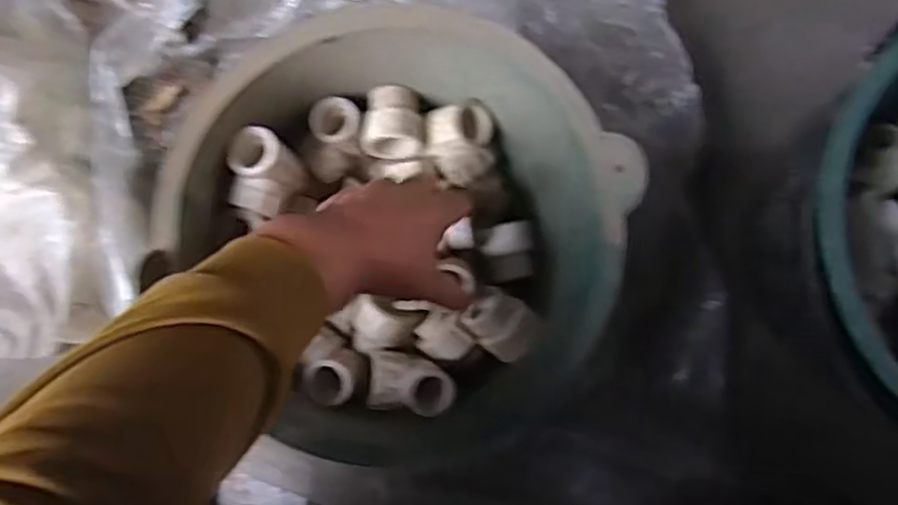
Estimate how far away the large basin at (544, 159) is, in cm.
49.9
